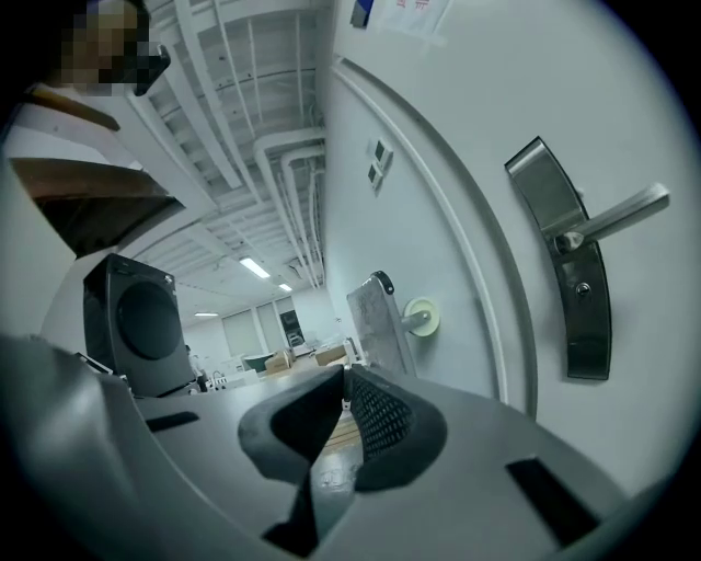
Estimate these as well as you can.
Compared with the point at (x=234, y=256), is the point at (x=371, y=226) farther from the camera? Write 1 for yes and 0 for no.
0
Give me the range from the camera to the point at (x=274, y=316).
4.12 metres.
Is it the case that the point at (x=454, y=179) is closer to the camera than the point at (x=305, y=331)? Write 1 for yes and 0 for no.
1
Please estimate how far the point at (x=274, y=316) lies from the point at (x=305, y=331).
0.91 metres.
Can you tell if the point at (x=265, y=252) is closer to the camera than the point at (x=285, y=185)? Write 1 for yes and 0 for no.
0
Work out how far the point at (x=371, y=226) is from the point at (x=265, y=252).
2.52 metres.
